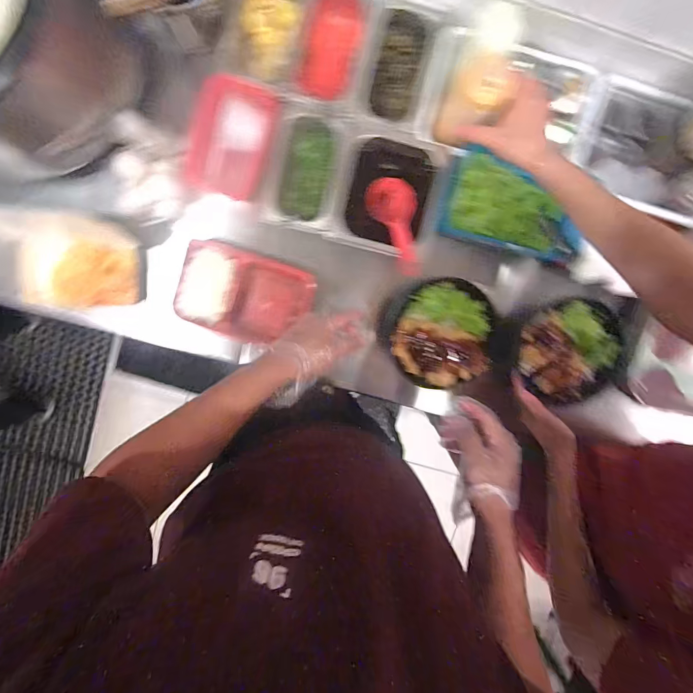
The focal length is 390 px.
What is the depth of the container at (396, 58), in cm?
58.3
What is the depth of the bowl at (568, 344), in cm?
65.4
